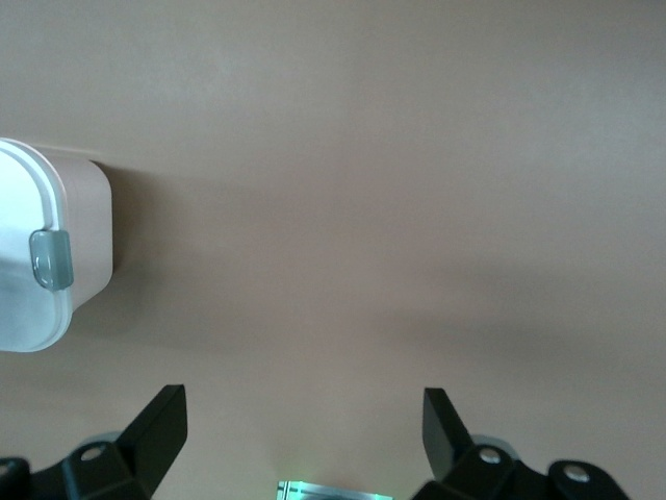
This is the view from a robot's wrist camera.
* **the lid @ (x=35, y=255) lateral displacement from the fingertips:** 0.301 meters to the left
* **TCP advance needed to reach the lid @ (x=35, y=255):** 0.262 meters
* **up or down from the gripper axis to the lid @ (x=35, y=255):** up
